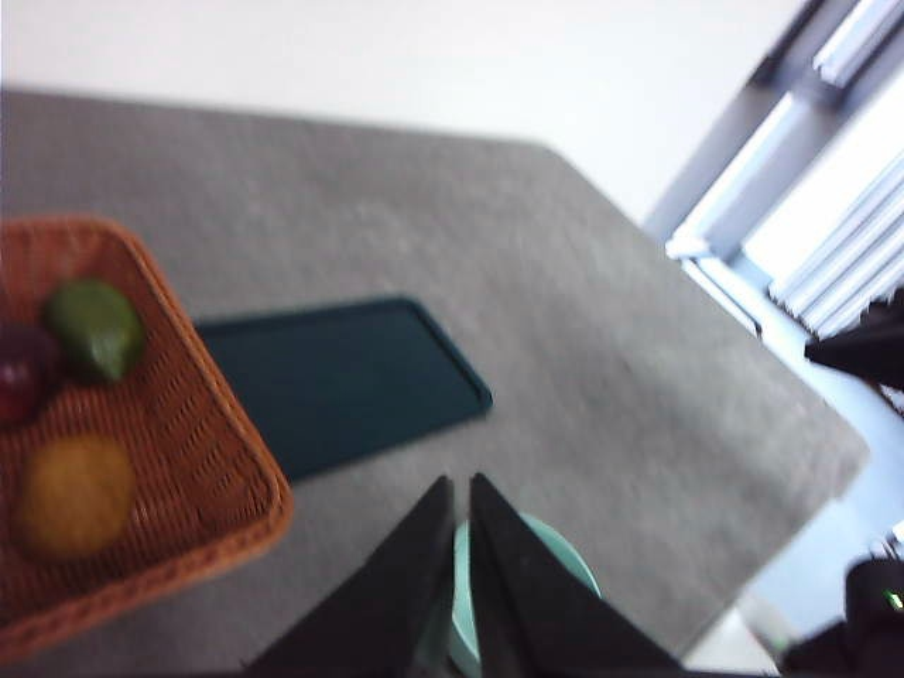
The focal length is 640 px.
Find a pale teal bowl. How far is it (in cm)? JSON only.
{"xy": [462, 643], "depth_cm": 38.2}
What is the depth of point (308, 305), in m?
0.603
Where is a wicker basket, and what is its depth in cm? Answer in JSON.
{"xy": [215, 497], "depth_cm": 40.1}
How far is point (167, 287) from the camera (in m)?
0.458
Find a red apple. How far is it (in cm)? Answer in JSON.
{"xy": [30, 352], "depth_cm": 37.1}
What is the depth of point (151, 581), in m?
0.317
